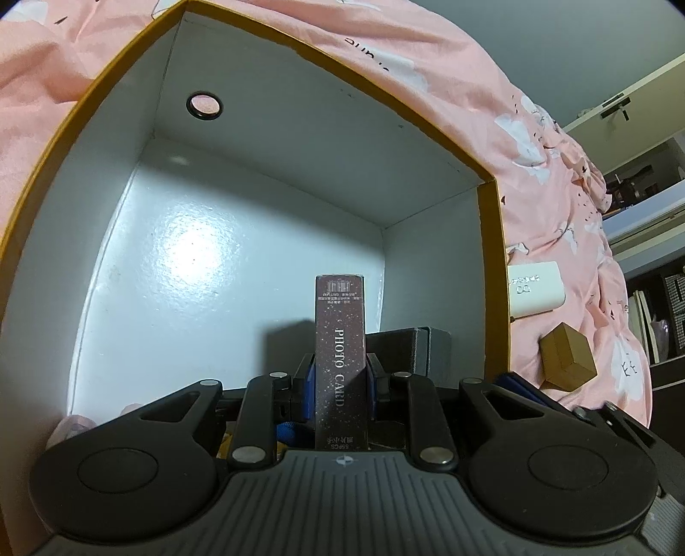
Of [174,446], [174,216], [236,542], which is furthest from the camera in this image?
[174,216]

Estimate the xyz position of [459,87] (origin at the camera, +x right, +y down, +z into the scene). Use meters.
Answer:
(0.157, -0.310, 0.402)

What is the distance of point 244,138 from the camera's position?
0.562 feet

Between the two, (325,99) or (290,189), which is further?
(290,189)

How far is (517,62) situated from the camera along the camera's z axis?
1.326 meters

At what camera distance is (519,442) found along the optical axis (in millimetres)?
60

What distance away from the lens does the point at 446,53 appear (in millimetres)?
389

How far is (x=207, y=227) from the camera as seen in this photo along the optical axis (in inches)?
6.80

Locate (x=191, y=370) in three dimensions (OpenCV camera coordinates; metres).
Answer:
(-0.088, 0.043, 0.152)

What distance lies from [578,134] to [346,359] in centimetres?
230.7

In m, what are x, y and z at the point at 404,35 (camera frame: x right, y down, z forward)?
(0.069, -0.365, 0.348)

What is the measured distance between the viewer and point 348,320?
131 mm

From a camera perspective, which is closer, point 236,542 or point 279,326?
point 236,542

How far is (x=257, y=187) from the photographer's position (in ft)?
0.647

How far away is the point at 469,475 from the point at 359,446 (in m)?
0.069

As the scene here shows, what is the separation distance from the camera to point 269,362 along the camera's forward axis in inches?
7.08

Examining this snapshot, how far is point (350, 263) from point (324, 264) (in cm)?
2.2

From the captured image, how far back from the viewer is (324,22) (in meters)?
0.283

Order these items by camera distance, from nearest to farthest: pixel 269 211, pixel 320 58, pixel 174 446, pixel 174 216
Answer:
pixel 174 446
pixel 320 58
pixel 174 216
pixel 269 211

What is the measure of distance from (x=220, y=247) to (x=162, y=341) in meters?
0.064

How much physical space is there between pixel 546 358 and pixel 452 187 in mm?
259

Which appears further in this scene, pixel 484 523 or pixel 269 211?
pixel 269 211
